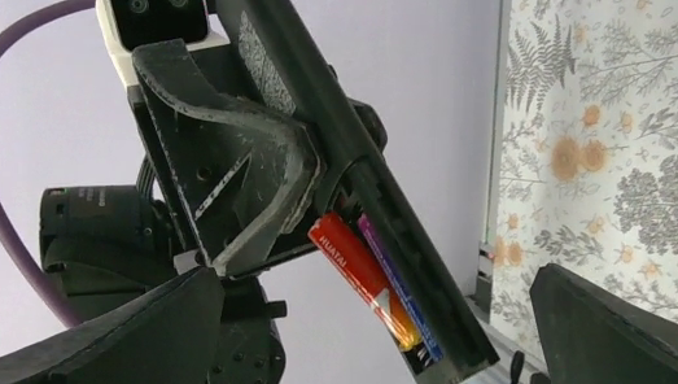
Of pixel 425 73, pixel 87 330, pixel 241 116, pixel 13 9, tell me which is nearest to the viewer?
pixel 87 330

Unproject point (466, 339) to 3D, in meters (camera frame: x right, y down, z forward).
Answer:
(0.031, 0.036, 0.133)

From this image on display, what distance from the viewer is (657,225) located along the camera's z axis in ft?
1.464

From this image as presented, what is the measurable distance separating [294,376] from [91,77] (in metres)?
0.448

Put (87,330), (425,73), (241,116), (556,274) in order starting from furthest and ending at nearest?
1. (425,73)
2. (241,116)
3. (556,274)
4. (87,330)

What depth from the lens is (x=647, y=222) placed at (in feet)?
1.496

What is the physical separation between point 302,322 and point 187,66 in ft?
1.860

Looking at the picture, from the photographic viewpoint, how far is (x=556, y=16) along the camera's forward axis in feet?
1.856

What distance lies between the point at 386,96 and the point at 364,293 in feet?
1.968

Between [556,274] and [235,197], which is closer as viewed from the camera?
[556,274]

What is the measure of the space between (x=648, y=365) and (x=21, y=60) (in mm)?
666

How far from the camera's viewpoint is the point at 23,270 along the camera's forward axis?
0.278 m

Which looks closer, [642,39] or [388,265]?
[388,265]

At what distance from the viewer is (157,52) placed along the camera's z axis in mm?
234

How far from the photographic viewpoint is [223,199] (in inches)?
8.25

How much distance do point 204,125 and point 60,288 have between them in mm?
129

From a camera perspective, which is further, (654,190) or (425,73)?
(425,73)

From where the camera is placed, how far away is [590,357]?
0.105 metres

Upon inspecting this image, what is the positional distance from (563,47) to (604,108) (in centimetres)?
9.0

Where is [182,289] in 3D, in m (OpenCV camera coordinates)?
(-0.034, 0.022, 0.125)

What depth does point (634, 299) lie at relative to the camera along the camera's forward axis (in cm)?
47.3

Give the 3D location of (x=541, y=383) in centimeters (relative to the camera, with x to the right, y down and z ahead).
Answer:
(22.0, 20.8, 58.8)

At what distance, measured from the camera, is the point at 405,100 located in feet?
2.421
